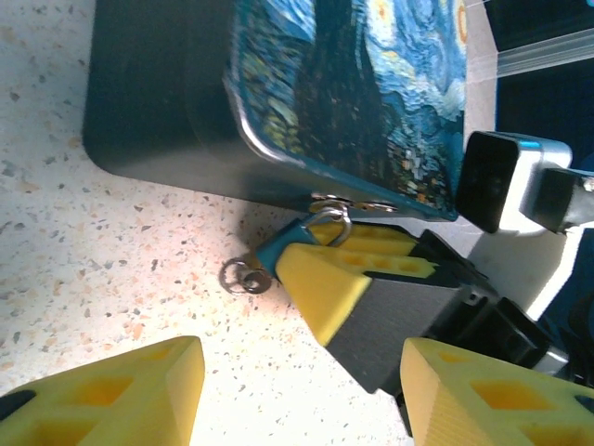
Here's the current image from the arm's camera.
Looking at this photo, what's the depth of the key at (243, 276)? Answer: 17.3 centimeters
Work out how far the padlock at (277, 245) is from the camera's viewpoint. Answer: 15.7 centimeters
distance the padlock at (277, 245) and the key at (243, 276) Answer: 2.8 centimeters
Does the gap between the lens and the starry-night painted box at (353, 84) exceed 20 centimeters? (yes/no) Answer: no
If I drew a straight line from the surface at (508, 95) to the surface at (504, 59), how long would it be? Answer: 7.5 centimeters
